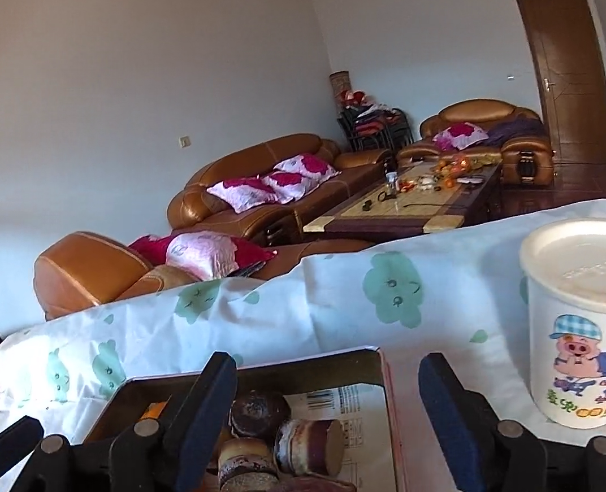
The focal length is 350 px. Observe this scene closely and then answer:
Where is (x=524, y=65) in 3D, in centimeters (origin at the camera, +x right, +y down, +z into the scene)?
(245.7, -212.0, 295.5)

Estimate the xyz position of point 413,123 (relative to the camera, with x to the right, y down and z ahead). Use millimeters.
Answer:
(1362, -1553, 4023)

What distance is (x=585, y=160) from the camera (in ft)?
9.735

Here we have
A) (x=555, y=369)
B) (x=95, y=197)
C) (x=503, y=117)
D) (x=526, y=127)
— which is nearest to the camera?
(x=555, y=369)

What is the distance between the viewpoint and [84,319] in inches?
13.21

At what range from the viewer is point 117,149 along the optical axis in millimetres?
2305

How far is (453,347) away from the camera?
0.736 feet

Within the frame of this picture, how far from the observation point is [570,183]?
8.508 ft

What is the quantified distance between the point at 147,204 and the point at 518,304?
271.5 cm

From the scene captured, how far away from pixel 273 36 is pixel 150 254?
323.3cm

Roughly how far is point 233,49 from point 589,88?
3.937 metres

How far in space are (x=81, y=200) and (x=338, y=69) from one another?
3.597 meters

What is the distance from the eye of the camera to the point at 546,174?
8.159 feet

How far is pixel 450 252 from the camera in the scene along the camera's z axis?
0.255m

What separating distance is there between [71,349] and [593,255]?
1.510 feet

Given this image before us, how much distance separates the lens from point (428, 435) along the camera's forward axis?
0.172 metres

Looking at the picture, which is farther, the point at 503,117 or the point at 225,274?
the point at 503,117

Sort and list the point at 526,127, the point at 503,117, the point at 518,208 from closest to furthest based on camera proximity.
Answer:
the point at 518,208 < the point at 526,127 < the point at 503,117

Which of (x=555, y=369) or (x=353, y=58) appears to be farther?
(x=353, y=58)

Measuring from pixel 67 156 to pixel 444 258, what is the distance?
257.9cm

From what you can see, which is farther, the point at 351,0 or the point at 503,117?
the point at 351,0

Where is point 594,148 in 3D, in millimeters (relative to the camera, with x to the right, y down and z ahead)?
(3330, -1208, 2839)

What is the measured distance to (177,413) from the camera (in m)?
0.081
